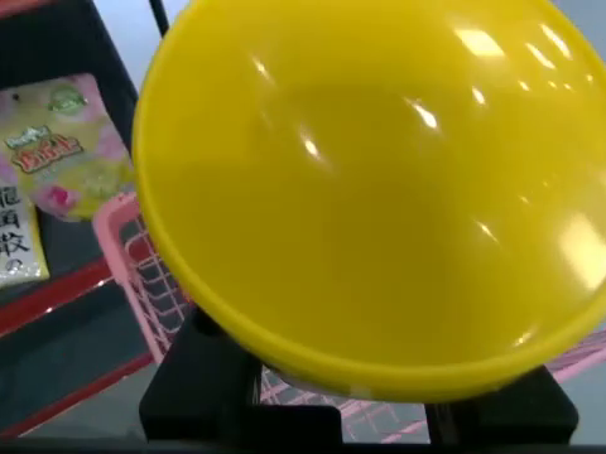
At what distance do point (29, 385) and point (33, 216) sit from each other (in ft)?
1.627

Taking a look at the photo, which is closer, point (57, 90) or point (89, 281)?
point (57, 90)

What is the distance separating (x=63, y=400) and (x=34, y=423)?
0.071 metres

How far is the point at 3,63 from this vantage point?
577mm

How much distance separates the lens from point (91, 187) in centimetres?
53.1

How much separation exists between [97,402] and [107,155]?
664 mm

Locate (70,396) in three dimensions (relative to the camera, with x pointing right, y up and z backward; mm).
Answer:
(-490, -357, -862)

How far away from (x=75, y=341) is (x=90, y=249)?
1.442ft

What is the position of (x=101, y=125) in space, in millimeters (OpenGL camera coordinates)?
(-231, 116, -473)

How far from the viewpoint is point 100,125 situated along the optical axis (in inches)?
18.63

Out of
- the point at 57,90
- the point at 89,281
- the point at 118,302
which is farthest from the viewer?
the point at 118,302

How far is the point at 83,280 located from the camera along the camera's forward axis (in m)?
0.565

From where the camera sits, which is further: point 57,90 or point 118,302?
point 118,302

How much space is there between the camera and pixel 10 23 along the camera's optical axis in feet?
1.783

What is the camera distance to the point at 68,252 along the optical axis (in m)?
0.561

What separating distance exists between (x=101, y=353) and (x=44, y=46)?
0.612 meters

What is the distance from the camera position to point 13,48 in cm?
56.6

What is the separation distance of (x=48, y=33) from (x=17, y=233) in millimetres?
281

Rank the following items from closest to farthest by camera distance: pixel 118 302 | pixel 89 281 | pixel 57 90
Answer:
pixel 57 90 < pixel 89 281 < pixel 118 302

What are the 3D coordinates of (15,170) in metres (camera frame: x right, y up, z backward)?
(-0.338, 0.066, -0.484)

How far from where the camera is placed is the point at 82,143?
482 millimetres

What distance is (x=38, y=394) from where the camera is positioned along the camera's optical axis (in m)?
0.856
